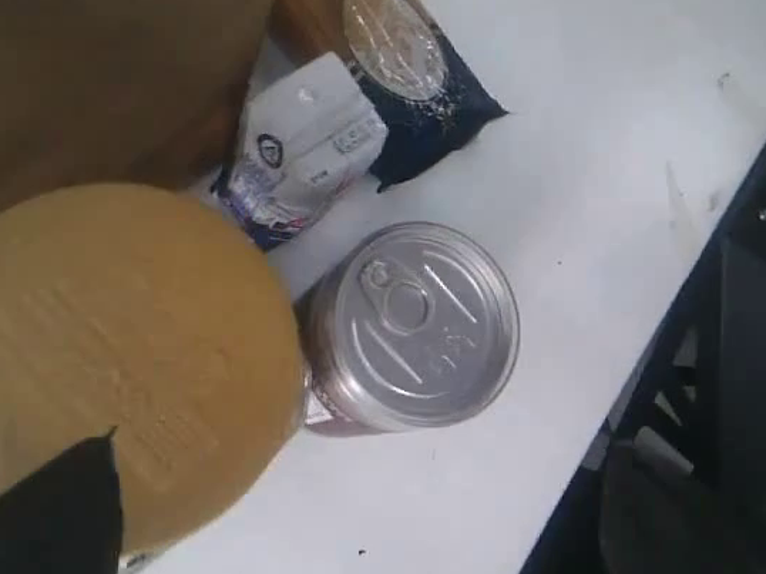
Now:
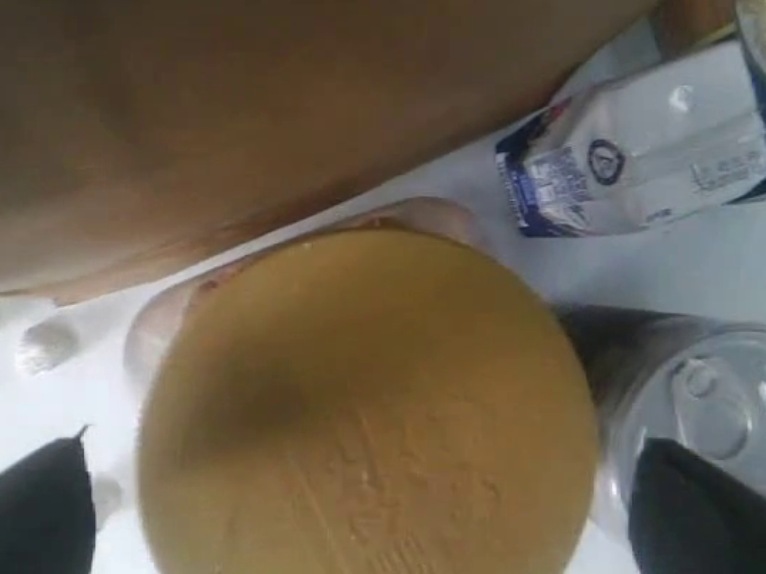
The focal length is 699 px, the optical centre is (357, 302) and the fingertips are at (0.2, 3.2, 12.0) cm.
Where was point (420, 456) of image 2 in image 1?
[158, 345]
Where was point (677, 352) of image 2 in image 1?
[355, 256]
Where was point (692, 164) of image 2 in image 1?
[331, 137]
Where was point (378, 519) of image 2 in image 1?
[135, 401]
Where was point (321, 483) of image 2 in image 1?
[80, 387]
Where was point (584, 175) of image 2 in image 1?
[264, 169]
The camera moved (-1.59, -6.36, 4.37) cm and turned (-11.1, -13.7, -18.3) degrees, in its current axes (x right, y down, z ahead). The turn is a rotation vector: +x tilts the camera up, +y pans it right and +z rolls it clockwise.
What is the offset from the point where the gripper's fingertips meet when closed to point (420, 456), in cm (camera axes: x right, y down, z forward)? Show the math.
In image 1: (158, 345)
Lens distortion: small
Corrected for the turn = (158, 345) rotated by (11.1, 13.7, 18.3) degrees = (345, 174)
Parallax in y = 174 - 456 = -282 px
Pixels from centre = 174 - 302 = -128 px
Depth = (focal length * move down - pixels from centre * move ahead) / parallax = (699 * (-6.36) - (-128) * 4.37) / (-282) = (-4445.64 - (-559.36)) / (-282) = -3886.28 / (-282) = 13.8 cm
Right of the camera = (x - centre x) * depth / focal length = (420 - 357) * 13.8 / 699 = 1.2 cm
Down from the camera = (y - centre y) * depth / focal length = (456 - 302) * 13.8 / 699 = 3.0 cm
From the fingertips = (right, down, depth) - fingertips = (1.2, 3.0, 13.8) - (0.2, 3.2, 12.0) = (1.0, -0.2, 1.8) cm
Would closing now pinch that exact spot? no
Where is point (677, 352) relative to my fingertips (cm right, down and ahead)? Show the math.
In image 1: (355, 256)
Lens distortion: small
Corrected for the turn = (355, 256) rotated by (11.1, 13.7, 18.3) degrees = (564, 144)
Parallax in y = 144 - 352 = -208 px
Pixels from centre = 144 - 302 = -158 px
Depth = (focal length * move down - pixels from centre * move ahead) / parallax = (699 * (-6.36) - (-158) * 4.37) / (-208) = (-4445.64 - (-690.46)) / (-208) = -3755.18 / (-208) = 18.1 cm
Right of the camera = (x - centre x) * depth / focal length = (677 - 357) * 18.1 / 699 = 8.3 cm
Down from the camera = (y - centre y) * depth / focal length = (352 - 302) * 18.1 / 699 = 1.3 cm
From the fingertips = (right, down, depth) - fingertips = (8.3, 1.3, 18.1) - (0.2, 3.2, 12.0) = (8.1, -1.9, 6.1) cm
Would closing now pinch that exact spot? no
